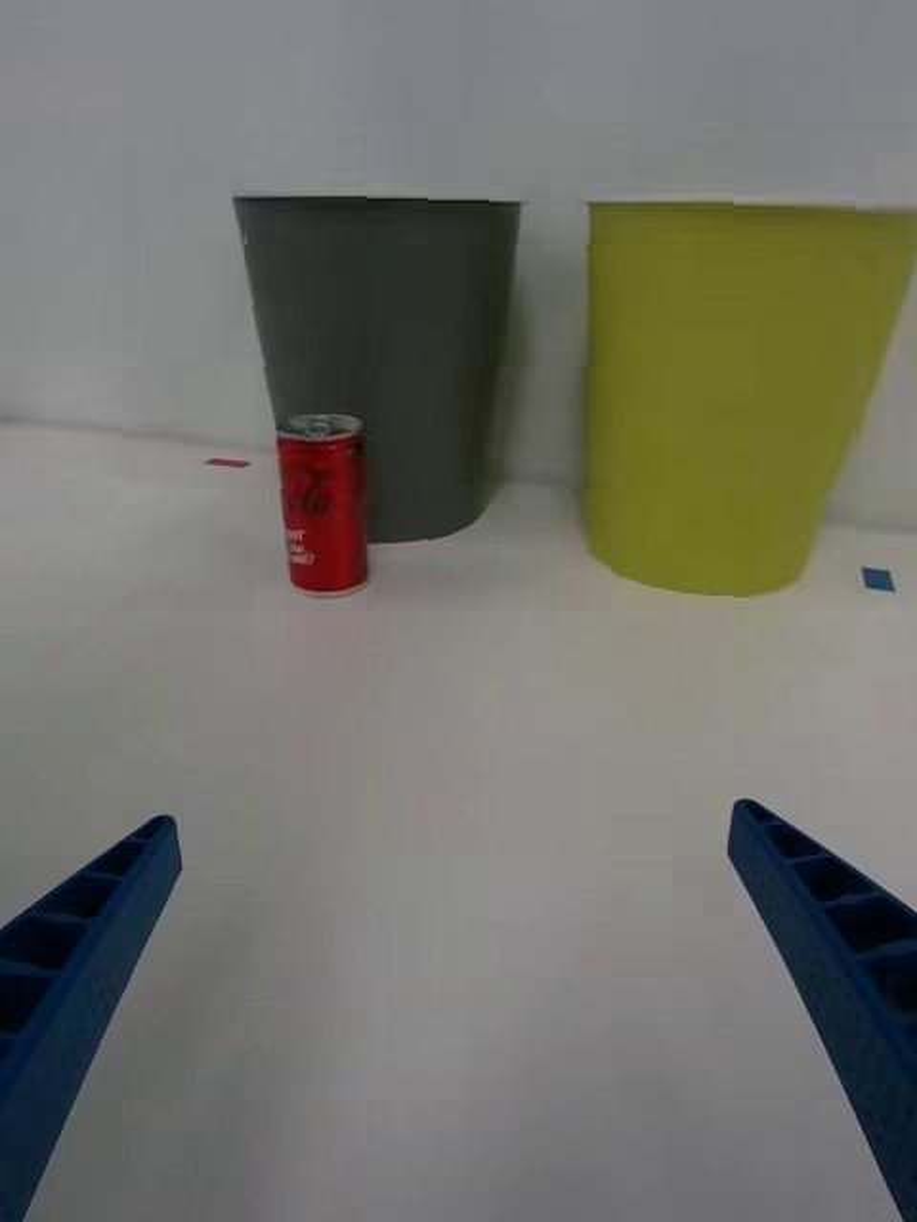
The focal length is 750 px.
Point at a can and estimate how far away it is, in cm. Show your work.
Position in the image: (323, 472)
Edge pixels: (319, 414), (325, 594)
Size in the image = √((325 − 319)² + (594 − 414)²) = 180 px
Physical size ≈ 11.2 cm
Depth = focal length × physical size / size in the image = 750 × 11.2 / 180 = 46.7 cm
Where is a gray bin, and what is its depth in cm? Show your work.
Position in the image: (411, 325)
Edge pixels: (372, 539), (377, 199)
Size in the image = √((377 − 372)² + (539 − 199)²) = 340 px
Physical size ≈ 22.3 cm
Depth = focal length × physical size / size in the image = 750 × 22.3 / 340 = 49.2 cm
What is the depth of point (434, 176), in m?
0.584
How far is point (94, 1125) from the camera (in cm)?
20.1
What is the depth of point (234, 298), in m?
0.696
